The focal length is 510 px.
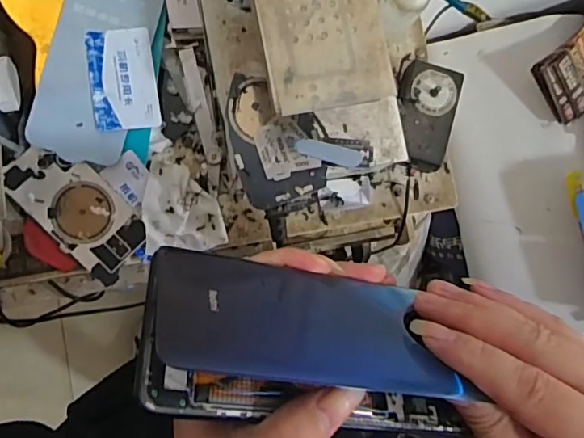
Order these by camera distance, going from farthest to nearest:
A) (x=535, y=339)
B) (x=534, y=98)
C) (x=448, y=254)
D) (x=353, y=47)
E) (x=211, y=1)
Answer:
(x=448, y=254)
(x=534, y=98)
(x=211, y=1)
(x=353, y=47)
(x=535, y=339)

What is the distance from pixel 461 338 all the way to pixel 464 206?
85.1 cm

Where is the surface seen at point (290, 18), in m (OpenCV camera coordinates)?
(-0.001, -0.134, 0.340)

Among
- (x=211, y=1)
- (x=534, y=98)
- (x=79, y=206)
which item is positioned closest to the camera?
(x=211, y=1)

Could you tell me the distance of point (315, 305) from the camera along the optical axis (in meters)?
0.25

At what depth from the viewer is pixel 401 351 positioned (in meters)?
0.24

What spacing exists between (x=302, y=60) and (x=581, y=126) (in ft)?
2.56

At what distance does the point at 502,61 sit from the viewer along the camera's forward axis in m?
0.95

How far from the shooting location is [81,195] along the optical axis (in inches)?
17.07

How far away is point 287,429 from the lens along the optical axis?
7.90 inches

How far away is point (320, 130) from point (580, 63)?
0.73 metres

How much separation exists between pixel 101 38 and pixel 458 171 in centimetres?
76.9

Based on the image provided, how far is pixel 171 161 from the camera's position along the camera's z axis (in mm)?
442

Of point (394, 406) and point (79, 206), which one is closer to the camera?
point (394, 406)

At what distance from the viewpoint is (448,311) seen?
0.833ft

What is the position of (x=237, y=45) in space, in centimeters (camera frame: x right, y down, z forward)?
(-4.2, -13.3, 38.8)

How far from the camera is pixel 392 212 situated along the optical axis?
0.47m

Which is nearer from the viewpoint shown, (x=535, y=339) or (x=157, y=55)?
(x=535, y=339)

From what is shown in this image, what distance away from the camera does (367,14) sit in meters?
0.35

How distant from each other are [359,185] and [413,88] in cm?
9.7

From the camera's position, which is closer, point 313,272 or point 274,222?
point 313,272

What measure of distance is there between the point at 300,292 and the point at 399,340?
53 millimetres

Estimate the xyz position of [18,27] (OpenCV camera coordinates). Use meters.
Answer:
(-0.225, -0.157, 0.410)
